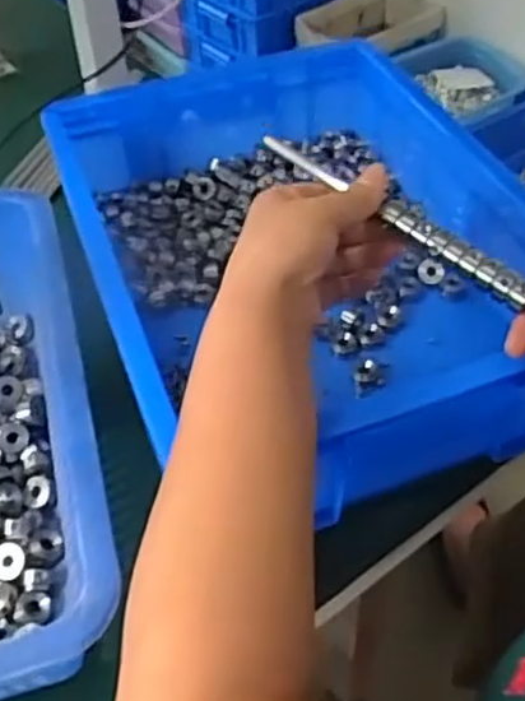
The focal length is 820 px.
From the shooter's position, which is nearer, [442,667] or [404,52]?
[442,667]

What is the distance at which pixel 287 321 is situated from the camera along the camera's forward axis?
1.354ft

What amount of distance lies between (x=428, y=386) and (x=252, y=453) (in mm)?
133

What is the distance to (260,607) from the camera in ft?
1.11

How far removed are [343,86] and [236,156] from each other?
0.389 feet

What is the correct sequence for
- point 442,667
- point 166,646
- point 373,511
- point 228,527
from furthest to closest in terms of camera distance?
point 442,667 → point 373,511 → point 228,527 → point 166,646

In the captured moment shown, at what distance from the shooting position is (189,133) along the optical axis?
74.3cm

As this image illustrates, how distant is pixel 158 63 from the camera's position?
2.20 metres

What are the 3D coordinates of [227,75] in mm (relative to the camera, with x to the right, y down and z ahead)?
(-31, -245, 716)

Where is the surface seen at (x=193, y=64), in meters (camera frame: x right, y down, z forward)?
(-0.186, -0.764, 2.145)

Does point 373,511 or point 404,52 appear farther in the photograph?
point 404,52

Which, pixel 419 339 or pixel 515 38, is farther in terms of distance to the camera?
pixel 515 38

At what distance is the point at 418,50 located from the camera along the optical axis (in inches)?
68.30

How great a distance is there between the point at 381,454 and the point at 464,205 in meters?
0.27

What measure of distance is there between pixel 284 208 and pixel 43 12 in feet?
2.34

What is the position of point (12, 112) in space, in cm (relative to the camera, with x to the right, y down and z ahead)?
(-29.0, -27.6, 93.7)

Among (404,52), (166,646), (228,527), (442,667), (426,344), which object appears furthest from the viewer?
(404,52)

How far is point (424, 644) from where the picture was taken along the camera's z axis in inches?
50.22

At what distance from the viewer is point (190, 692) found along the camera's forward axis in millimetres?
306

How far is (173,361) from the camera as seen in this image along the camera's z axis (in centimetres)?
61.4

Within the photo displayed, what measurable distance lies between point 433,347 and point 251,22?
1418 millimetres

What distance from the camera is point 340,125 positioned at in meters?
0.77
